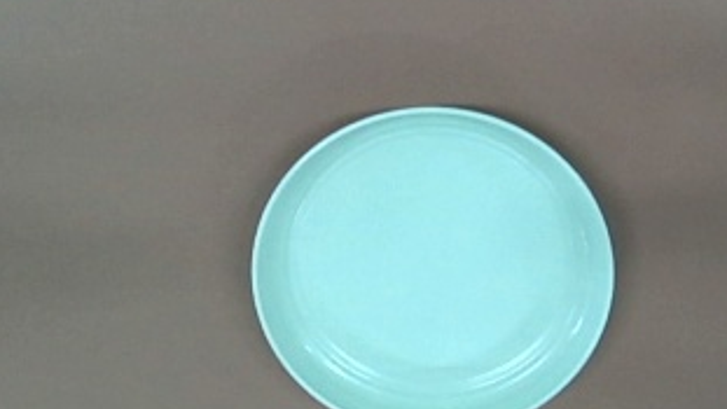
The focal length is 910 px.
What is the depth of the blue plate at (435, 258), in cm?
50.0
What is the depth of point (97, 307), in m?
0.530
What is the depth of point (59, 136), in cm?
49.9
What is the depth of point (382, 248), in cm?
51.4
